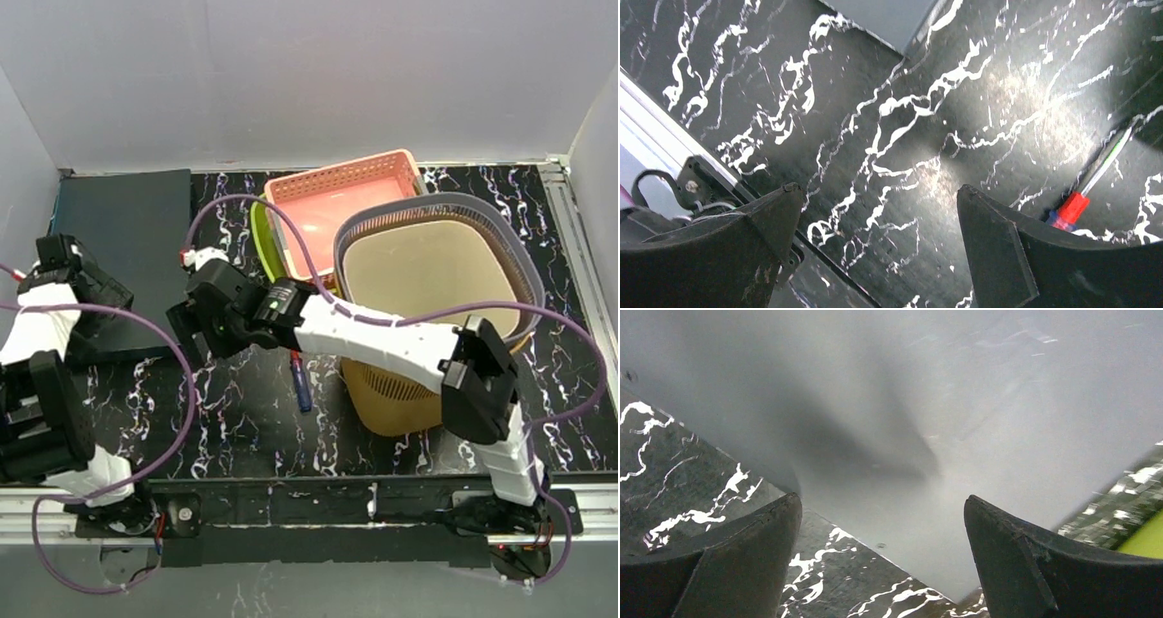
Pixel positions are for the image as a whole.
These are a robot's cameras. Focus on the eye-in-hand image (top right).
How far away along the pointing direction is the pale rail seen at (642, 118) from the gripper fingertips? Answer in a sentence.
Depth-wise, along the approach, the pale rail seen at (642, 118) lies in front of the fingers by 19.9 cm.
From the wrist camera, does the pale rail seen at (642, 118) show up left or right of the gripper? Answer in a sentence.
For alignment with the pale rail seen at (642, 118), the direction of travel is left.
